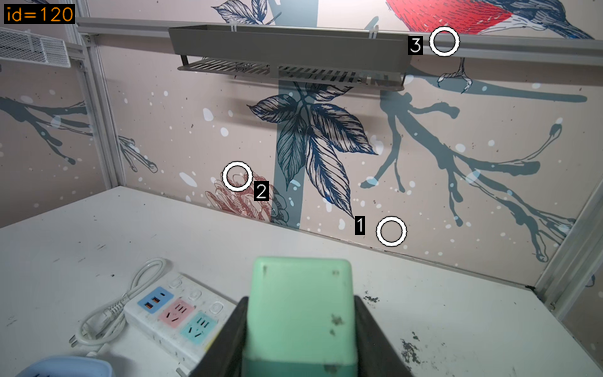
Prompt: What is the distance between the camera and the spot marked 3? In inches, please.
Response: The z-distance from the camera to the spot marked 3 is 14.1 inches.

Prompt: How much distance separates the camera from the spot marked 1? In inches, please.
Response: The spot marked 1 lies at roughly 21.0 inches from the camera.

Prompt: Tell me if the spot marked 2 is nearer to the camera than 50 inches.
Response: yes

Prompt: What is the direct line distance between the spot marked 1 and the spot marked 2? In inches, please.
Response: The spot marked 1 and the spot marked 2 sit about 17.1 inches from each other.

